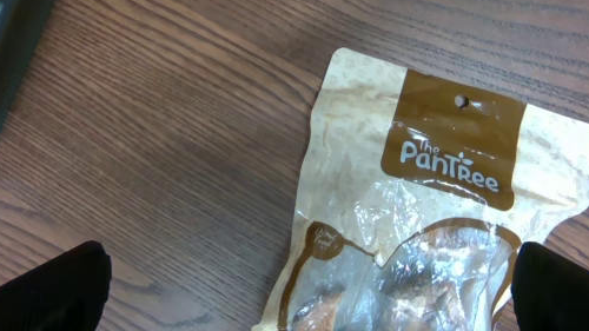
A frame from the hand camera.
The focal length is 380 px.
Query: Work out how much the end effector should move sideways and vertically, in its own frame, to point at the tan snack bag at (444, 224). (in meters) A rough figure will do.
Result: right: 0.07 m, down: 0.06 m
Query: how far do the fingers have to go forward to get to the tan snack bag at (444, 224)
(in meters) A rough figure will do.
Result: roughly 0.08 m
